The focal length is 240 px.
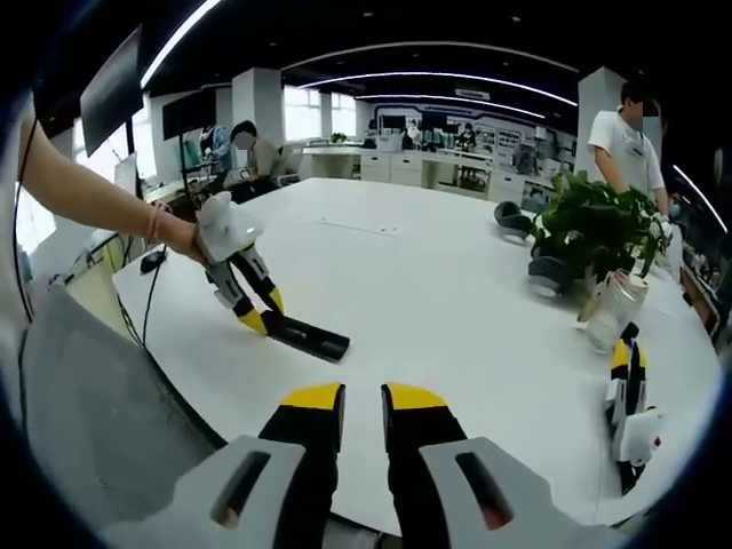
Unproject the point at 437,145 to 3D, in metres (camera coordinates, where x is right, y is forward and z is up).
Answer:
(1.564, 4.420, 2.739)

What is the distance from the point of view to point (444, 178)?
3.54 metres

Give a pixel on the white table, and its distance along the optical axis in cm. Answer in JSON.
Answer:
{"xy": [435, 297], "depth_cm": 40.7}

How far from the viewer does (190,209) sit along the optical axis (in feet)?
6.10

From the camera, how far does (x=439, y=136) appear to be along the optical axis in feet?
14.32

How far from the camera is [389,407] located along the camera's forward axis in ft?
0.27

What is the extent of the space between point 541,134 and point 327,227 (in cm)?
500.4

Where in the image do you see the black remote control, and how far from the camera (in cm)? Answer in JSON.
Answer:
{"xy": [304, 337], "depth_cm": 32.0}

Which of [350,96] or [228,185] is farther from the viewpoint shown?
[350,96]

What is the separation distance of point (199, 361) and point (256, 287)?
0.489 feet

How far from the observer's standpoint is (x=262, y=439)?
0.06 meters

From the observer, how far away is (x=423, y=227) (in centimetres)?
67.7

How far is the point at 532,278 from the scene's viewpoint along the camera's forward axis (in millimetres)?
419

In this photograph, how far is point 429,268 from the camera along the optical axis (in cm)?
48.9

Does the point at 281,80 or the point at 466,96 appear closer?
the point at 281,80

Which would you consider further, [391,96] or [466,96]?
[391,96]

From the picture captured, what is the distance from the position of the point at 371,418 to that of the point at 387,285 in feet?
0.83

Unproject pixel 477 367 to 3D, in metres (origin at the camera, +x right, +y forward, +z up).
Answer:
(0.153, 0.281, -0.125)

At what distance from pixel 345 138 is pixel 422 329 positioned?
211.50 inches
